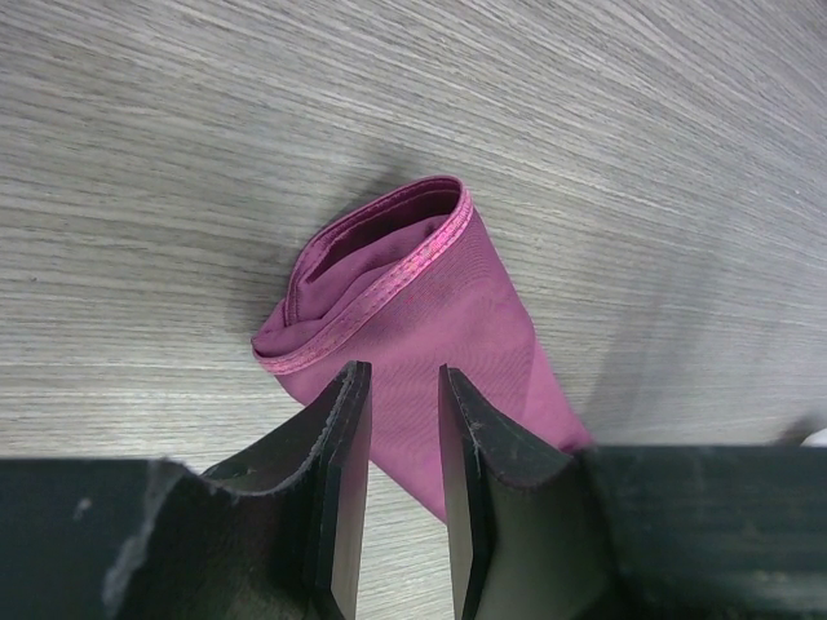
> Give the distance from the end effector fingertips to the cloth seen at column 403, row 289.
about 29 millimetres
